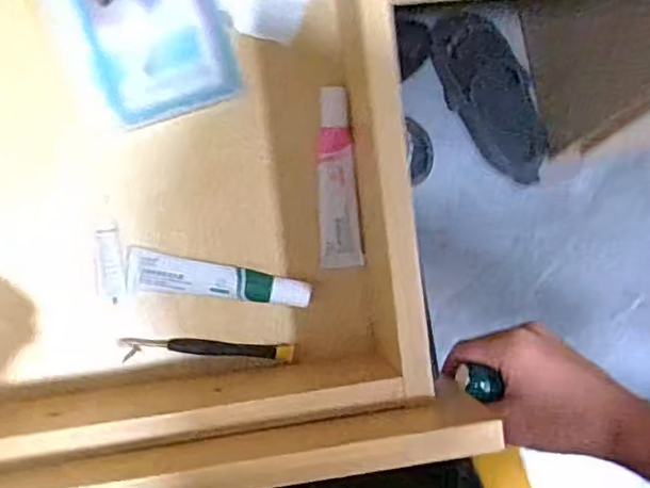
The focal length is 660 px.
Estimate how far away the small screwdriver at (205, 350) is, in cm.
43.8
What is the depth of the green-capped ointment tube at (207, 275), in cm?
43.1
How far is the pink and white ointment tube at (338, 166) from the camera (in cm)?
43.7
